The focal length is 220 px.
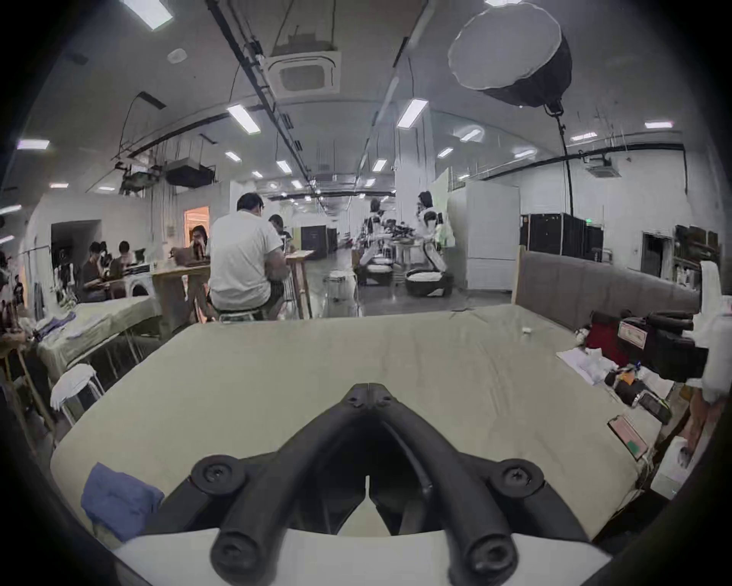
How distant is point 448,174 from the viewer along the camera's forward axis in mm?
3184

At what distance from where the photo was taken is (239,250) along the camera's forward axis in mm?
1163

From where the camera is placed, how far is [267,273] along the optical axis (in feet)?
4.643

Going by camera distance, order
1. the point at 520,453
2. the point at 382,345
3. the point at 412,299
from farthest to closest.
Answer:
the point at 412,299, the point at 382,345, the point at 520,453

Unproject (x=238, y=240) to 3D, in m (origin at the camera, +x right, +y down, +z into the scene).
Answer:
(-0.791, -0.331, 1.167)

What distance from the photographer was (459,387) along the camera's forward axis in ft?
1.776

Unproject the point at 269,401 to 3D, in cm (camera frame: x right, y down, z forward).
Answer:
(-26.2, 29.0, 50.2)

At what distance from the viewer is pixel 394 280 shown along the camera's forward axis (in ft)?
13.236

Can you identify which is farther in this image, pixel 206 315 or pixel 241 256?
pixel 206 315

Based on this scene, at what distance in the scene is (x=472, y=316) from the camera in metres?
1.056

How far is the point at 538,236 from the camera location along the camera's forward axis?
3375 millimetres

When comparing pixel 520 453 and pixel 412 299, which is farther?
pixel 412 299

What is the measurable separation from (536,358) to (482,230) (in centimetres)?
282.5

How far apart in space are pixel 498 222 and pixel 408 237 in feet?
4.822

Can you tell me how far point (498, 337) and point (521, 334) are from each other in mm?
136

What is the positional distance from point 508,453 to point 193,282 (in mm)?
3069

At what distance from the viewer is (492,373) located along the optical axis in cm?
58.3

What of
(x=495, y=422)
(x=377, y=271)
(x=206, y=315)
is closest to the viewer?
(x=495, y=422)

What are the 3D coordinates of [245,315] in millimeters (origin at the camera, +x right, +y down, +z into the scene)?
(-784, 139, 1266)

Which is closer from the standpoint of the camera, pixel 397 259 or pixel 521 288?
pixel 521 288

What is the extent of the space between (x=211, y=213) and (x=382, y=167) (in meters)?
5.895

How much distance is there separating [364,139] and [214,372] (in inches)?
324.94

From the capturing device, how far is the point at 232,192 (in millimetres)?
5472
